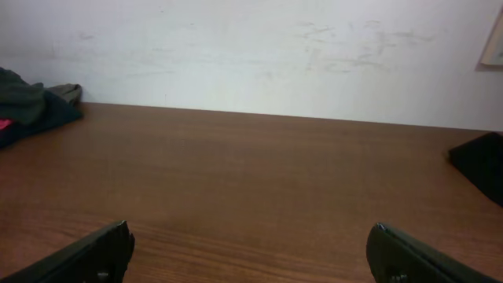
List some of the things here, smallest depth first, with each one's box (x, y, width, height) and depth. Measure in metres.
dark green cloth: [0, 68, 46, 57]; 0.505 m
black cloth: [0, 91, 83, 58]; 0.573 m

